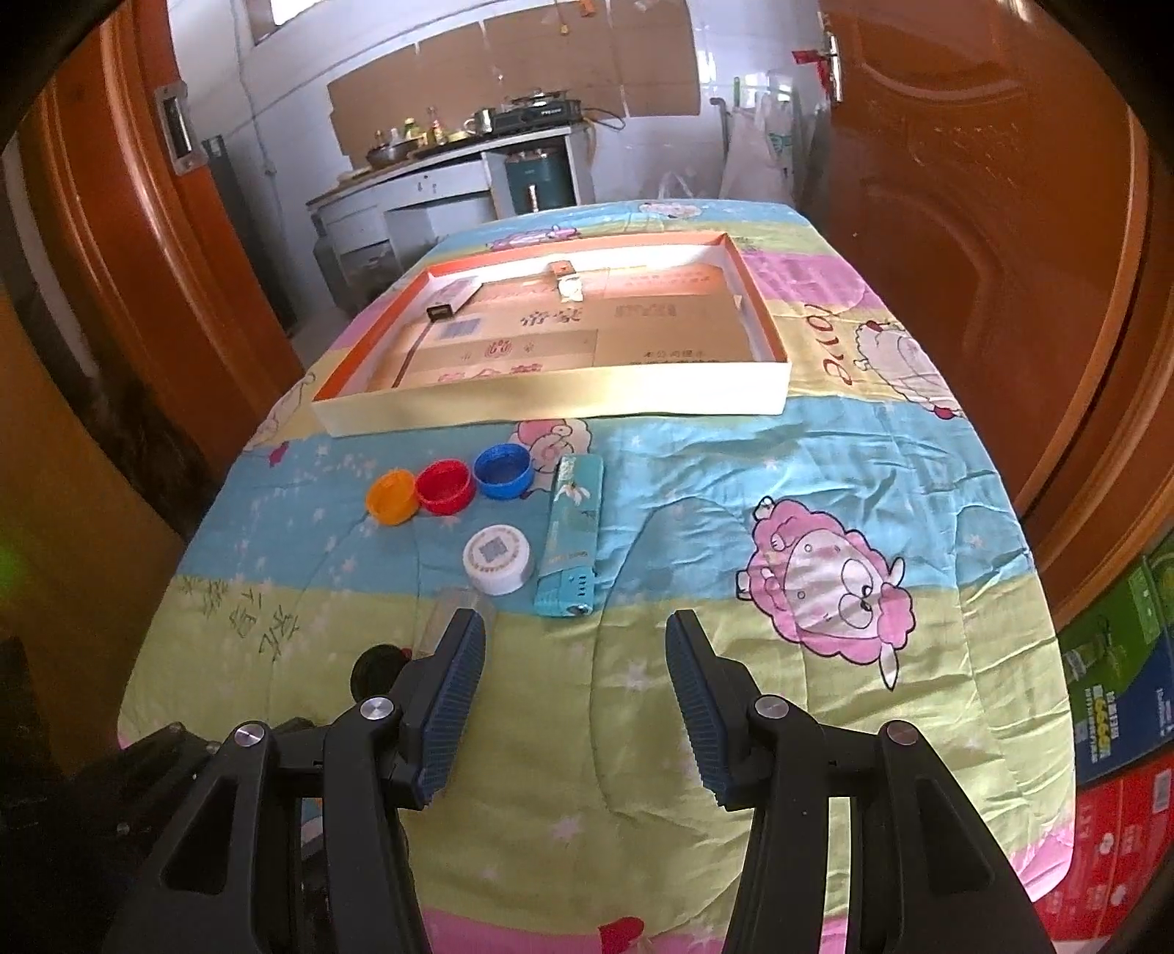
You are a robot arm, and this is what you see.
- Checking: how far is the blue cap at (503, 472) from my camera right now? Reply in plain English.
- 22.9 centimeters, roughly.
- Does the blue cap at (503, 472) fit in 7 centimeters of space side to side? Return a boolean.
- True
- If I'm looking through this camera, how far away is the orange cap at (393, 501)? Reply in plain English.
- Approximately 22.3 centimeters.
